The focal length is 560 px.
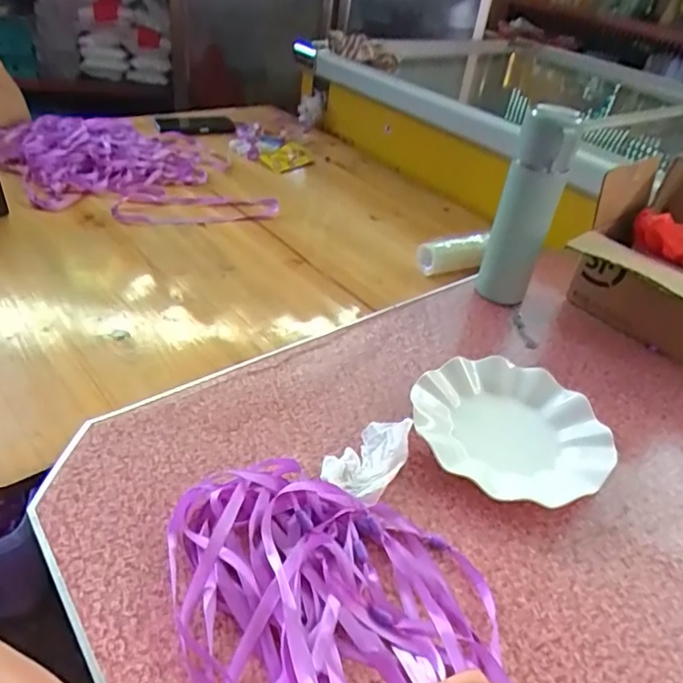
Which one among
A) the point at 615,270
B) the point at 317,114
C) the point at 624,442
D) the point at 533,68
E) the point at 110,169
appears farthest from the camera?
the point at 533,68

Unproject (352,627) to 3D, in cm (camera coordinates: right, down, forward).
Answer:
(0.7, 19.5, 38.0)

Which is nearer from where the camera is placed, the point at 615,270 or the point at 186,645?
the point at 186,645

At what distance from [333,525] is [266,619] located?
0.286 feet

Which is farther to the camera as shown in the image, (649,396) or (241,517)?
(649,396)

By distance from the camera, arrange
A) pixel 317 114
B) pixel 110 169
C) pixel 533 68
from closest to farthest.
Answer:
pixel 110 169
pixel 317 114
pixel 533 68

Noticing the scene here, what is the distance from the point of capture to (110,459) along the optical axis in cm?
48.1

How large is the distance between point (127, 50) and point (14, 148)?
1233 mm

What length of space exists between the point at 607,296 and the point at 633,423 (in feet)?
0.63

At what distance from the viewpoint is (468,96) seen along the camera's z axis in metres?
2.01

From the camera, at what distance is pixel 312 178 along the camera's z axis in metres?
1.06

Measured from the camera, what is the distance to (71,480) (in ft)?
1.51

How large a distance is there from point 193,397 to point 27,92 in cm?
181.3

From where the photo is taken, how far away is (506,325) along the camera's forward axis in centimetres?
68.6

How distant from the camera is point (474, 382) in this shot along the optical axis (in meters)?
0.58

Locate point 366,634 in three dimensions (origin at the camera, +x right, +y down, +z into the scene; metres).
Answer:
(0.017, 0.199, 0.380)

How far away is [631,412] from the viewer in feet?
1.93

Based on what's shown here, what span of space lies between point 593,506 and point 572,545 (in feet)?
0.16

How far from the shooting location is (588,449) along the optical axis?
51.8 centimetres

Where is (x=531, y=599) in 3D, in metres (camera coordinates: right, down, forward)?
(0.142, 0.193, 0.418)

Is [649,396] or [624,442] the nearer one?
[624,442]

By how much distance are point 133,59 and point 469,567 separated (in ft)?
7.38

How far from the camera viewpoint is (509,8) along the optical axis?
1.83 meters
